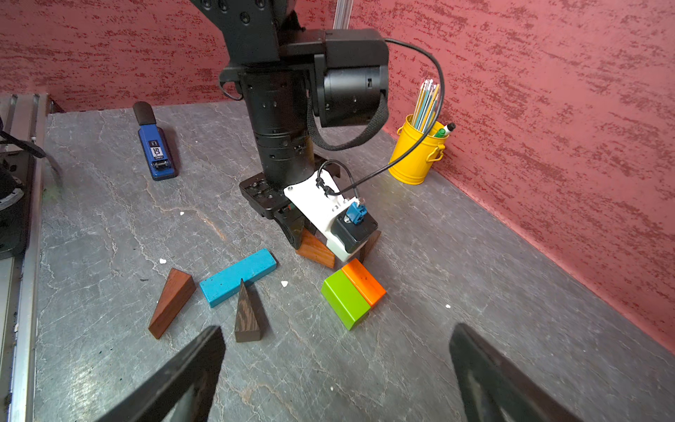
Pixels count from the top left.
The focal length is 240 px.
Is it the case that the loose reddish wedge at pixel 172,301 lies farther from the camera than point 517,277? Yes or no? no
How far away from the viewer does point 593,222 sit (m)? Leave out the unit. 0.425
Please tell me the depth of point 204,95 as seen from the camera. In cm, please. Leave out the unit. 66.5
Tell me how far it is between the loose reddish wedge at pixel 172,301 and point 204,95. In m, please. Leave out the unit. 0.597
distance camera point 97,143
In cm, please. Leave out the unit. 42.6
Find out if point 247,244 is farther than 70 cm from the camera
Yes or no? no
